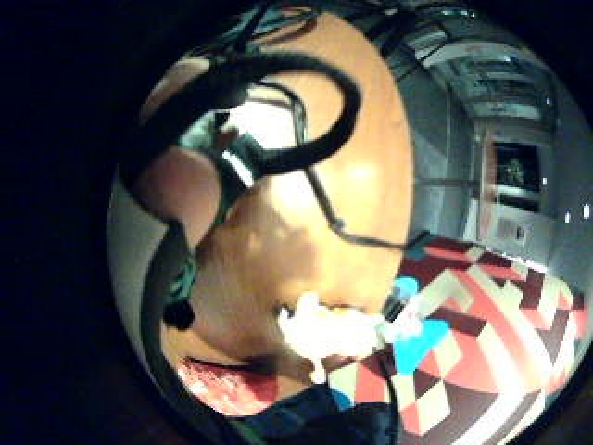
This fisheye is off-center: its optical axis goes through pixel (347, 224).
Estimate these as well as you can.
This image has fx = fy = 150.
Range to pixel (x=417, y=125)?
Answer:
1115 mm
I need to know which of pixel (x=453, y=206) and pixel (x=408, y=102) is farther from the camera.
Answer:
Pixel (x=453, y=206)
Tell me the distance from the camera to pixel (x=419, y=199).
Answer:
1019 mm
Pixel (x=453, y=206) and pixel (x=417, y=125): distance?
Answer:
913 mm
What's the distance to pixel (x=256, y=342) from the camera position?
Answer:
87 mm
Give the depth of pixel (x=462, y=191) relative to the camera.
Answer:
1445 mm
